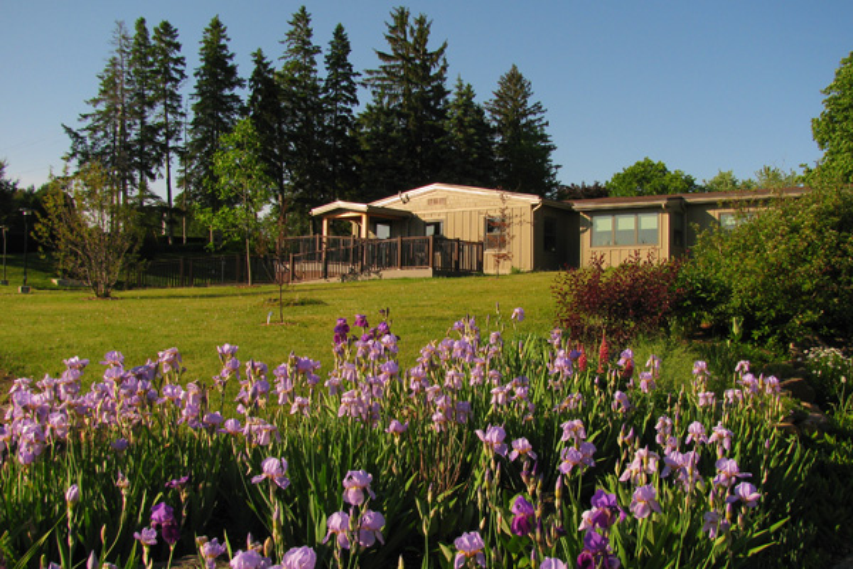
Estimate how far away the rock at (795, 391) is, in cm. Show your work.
Opposite edges: (780, 382), (815, 396)
Real size ≈ 34.8 cm
Apparent size = √((815 - 780)² + (396 - 382)²) = 38 px
Focal length ≈ 620 px
Distance = focal length · real size / apparent size = 620 · 34.8 / 38 = 567.8 cm
